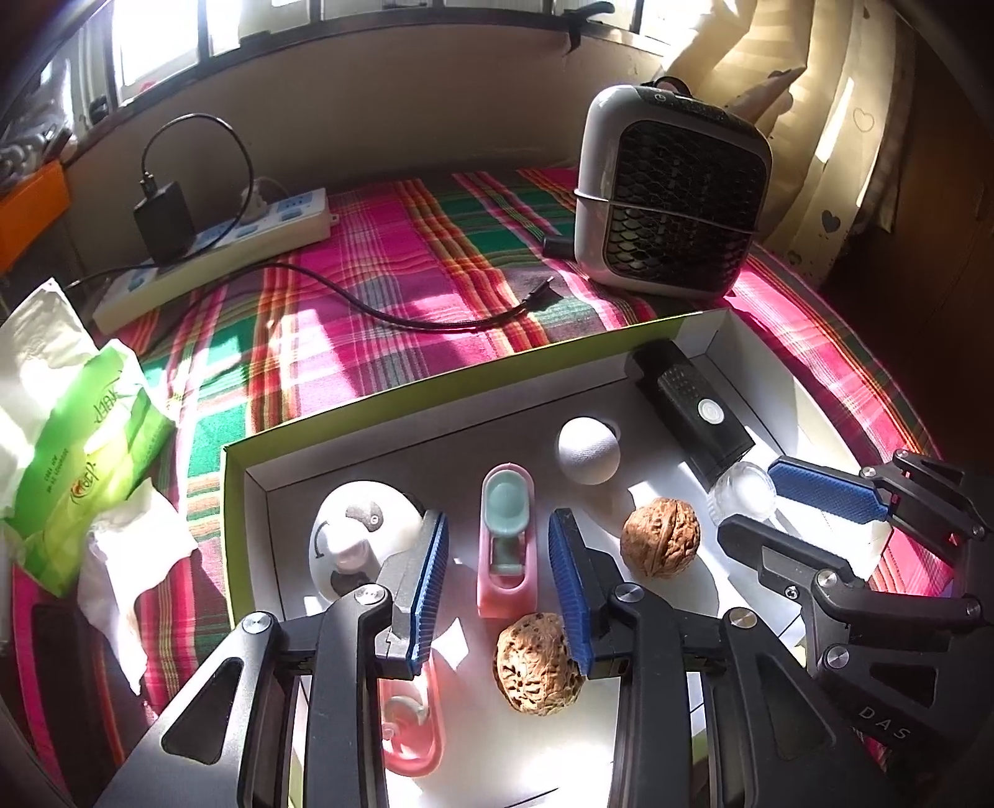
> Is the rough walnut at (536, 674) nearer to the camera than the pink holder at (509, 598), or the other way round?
The nearer one is the rough walnut.
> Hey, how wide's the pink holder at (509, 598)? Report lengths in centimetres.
Maybe 1.8 centimetres.
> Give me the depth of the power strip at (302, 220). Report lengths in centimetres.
About 24.6 centimetres.
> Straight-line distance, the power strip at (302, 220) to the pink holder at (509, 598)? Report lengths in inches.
approx 11.9 inches
